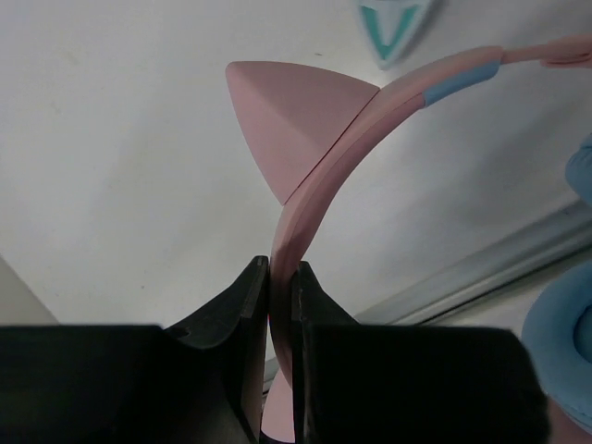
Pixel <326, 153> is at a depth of 4 in.
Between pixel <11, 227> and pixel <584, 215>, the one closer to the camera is pixel <584, 215>.
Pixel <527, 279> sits 11 in from the camera.
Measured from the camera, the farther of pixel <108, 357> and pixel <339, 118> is pixel <339, 118>.
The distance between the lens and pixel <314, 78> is 5 in.
